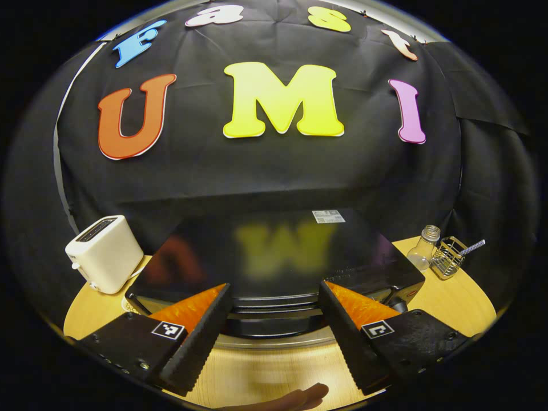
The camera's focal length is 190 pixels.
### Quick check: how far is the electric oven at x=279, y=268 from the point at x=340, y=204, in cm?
39.8 cm.

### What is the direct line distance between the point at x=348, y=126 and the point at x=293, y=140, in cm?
17.3 cm.

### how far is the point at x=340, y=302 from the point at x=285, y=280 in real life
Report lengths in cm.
6.2 cm.

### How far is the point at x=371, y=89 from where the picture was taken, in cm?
41.0 cm.

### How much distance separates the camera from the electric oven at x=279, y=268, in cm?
16.7 cm.

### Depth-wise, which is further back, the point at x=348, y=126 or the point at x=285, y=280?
The point at x=348, y=126.

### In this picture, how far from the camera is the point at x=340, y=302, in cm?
9.8 cm.

